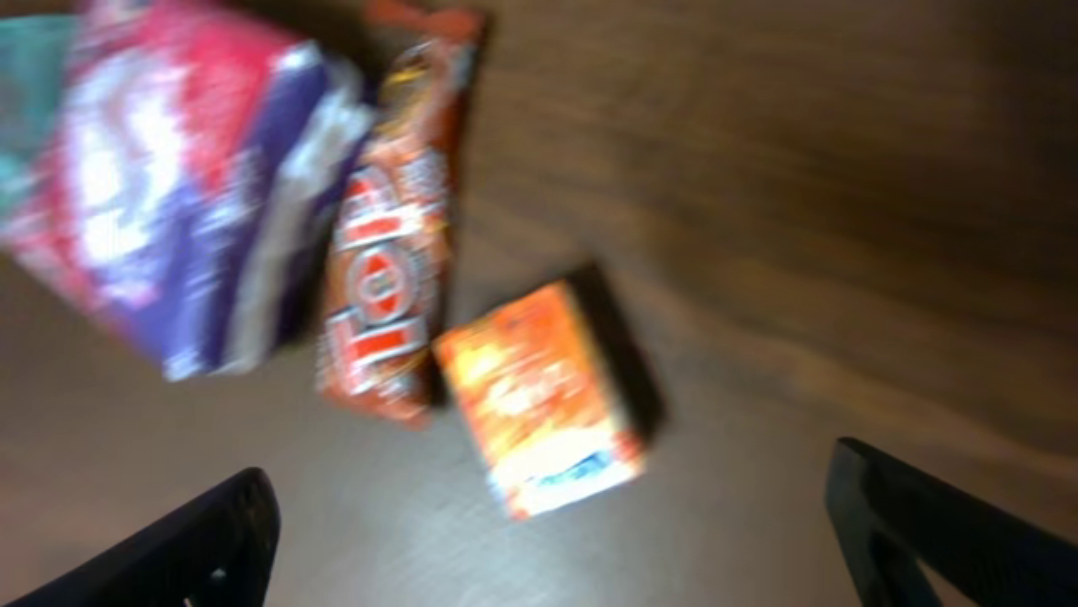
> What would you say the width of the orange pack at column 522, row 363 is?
0.052 meters
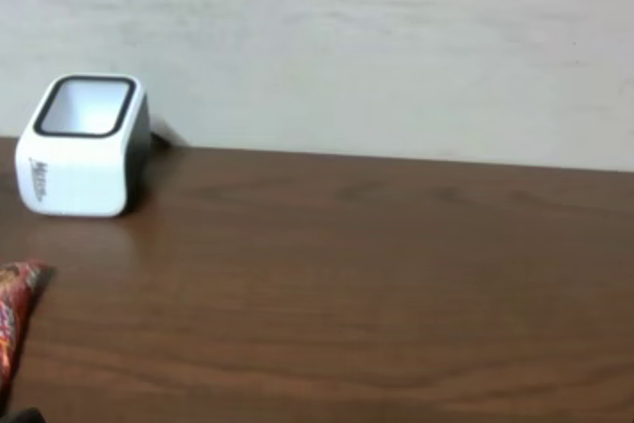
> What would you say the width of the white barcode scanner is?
0.088 meters
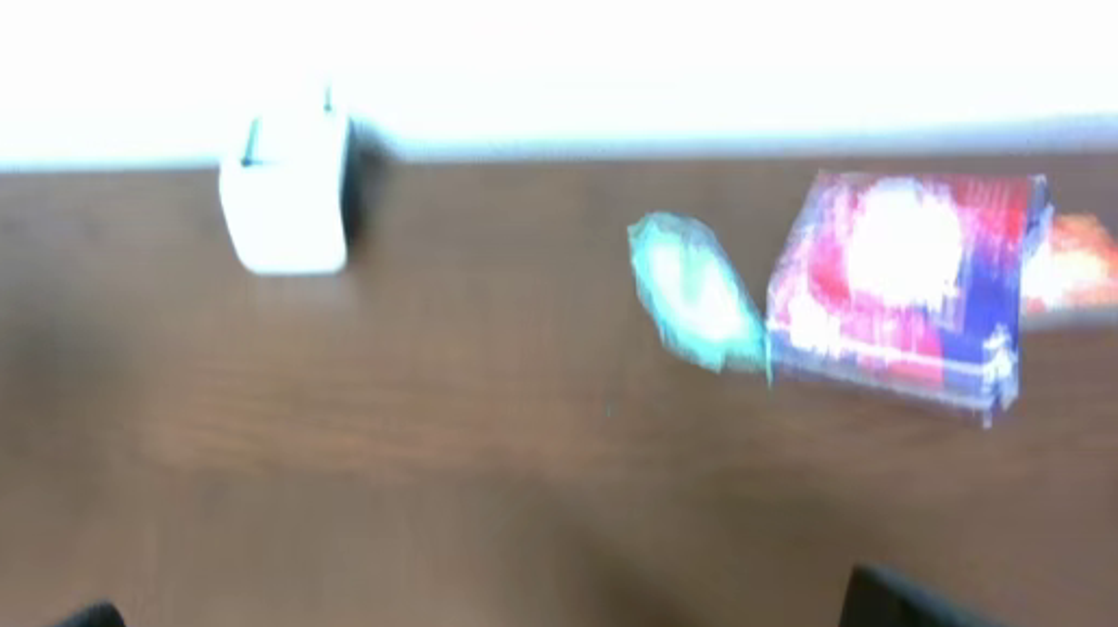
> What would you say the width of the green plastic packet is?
0.056 meters
